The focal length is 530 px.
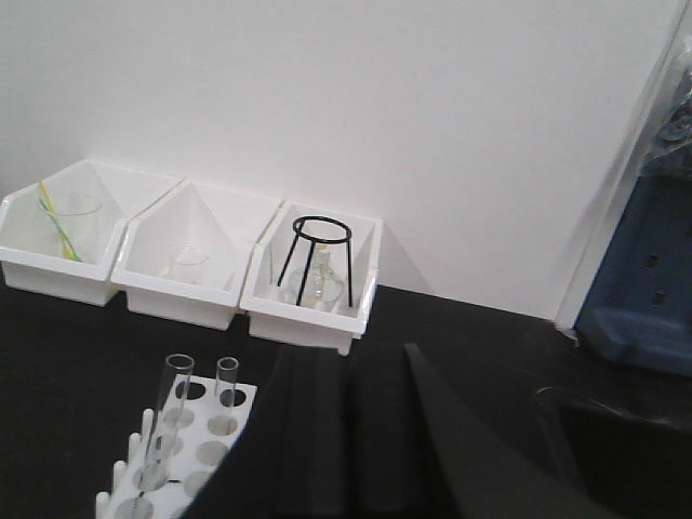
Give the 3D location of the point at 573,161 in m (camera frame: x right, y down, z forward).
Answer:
(0.329, -0.115, 0.774)

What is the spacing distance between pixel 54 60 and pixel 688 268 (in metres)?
0.975

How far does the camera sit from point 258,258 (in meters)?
0.664

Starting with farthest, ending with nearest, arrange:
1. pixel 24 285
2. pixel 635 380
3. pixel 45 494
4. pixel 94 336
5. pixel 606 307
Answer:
pixel 606 307, pixel 635 380, pixel 24 285, pixel 94 336, pixel 45 494

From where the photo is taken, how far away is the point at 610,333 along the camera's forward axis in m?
0.768

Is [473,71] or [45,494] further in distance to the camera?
[473,71]

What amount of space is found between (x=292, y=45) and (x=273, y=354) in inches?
16.54

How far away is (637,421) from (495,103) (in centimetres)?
45.5

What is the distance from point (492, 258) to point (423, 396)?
0.784 metres

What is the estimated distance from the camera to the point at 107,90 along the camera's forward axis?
0.791 m

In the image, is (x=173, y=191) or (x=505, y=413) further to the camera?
(x=173, y=191)

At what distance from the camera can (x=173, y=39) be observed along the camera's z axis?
75.4cm

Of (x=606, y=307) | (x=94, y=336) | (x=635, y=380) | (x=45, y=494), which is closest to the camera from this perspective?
(x=45, y=494)

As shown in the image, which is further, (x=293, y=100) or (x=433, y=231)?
(x=433, y=231)

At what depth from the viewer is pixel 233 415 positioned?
0.426m

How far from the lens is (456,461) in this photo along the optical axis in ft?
0.237

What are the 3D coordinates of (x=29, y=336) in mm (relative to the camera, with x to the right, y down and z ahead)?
(-360, 109, 614)

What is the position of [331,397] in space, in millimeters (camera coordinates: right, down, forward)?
(-2, 27, 91)

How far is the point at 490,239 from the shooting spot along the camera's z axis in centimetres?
83.2

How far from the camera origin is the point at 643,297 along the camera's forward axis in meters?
0.815

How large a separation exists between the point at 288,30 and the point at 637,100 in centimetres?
48.7

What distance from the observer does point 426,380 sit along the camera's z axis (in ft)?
0.321

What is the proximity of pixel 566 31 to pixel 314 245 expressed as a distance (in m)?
0.435
